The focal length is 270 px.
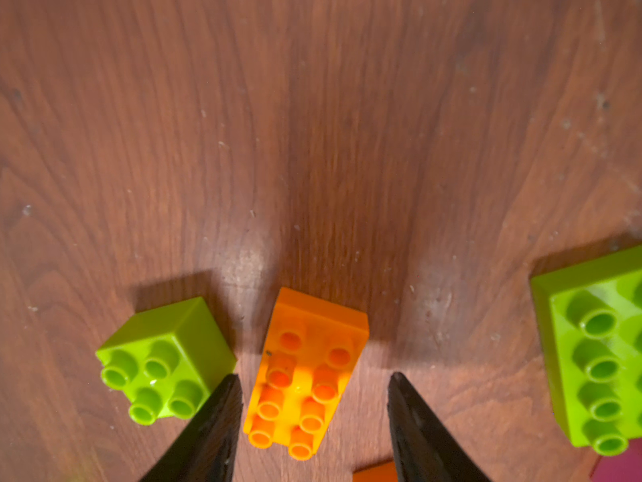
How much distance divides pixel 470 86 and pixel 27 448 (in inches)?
10.27

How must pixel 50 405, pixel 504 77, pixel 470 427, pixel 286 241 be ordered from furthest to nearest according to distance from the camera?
pixel 50 405 → pixel 470 427 → pixel 286 241 → pixel 504 77

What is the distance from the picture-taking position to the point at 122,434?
13.7cm

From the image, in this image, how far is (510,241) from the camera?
8.1 centimetres

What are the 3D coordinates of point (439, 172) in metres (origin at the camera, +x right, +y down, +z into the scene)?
(0.033, -0.018, 0.076)

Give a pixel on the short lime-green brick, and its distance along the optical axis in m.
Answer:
(165,361), 0.082 m

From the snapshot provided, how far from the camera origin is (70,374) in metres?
0.12

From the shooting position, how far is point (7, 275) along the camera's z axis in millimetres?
106

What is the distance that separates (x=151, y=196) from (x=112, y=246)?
0.087 feet

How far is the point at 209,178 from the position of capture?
8.3 centimetres

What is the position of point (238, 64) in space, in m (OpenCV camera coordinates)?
(-0.022, -0.044, 0.071)

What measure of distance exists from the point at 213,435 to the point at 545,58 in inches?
4.78

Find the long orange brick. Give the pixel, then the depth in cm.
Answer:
[306,375], 9.2 cm

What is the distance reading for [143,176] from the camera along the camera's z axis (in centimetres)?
8.5

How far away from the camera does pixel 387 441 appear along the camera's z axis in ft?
0.39

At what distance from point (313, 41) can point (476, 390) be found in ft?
0.40

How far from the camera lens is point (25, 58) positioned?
0.08 metres

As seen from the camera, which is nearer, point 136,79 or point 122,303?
point 136,79

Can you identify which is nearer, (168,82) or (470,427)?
(168,82)

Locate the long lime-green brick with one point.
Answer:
(619, 346)
